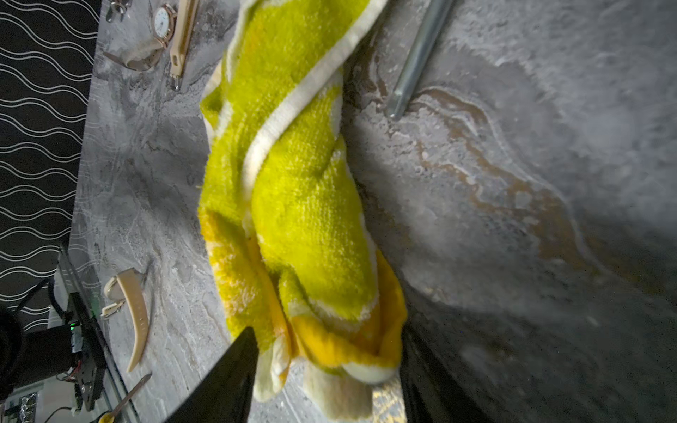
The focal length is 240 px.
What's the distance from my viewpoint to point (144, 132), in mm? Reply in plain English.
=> Point (144, 132) sits 292 mm from the camera.
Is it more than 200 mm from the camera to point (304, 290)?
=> No.
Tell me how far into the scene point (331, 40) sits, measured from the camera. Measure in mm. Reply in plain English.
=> Measured from the camera, point (331, 40) is 94 mm away.
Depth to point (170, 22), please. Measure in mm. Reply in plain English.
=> The estimated depth of point (170, 22) from the camera is 253 mm.
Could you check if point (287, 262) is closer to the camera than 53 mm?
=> No.
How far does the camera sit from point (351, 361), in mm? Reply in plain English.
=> The depth of point (351, 361) is 77 mm.
